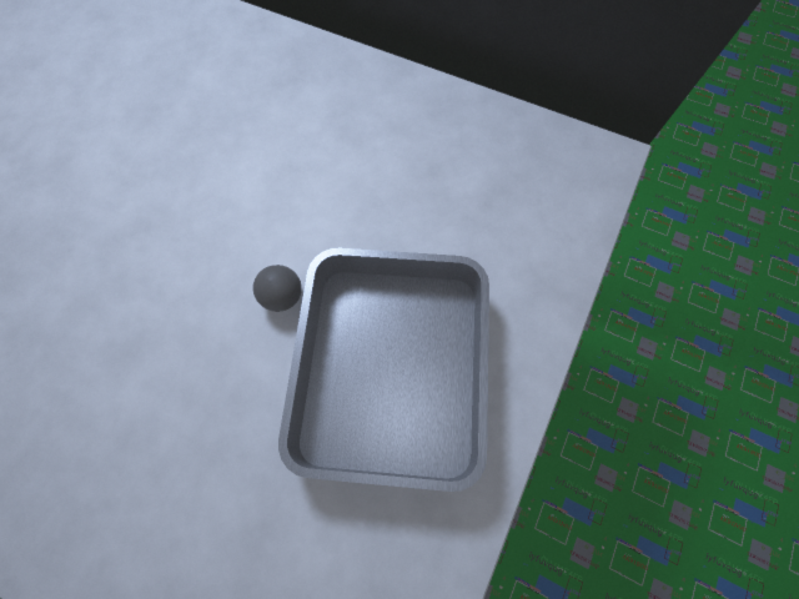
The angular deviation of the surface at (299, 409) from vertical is 1 deg.
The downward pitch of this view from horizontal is 70 deg.
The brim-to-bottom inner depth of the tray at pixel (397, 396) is 5 centimeters.
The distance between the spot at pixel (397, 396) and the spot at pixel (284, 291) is 18 centimeters.
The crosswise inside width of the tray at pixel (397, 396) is 19 centimeters.
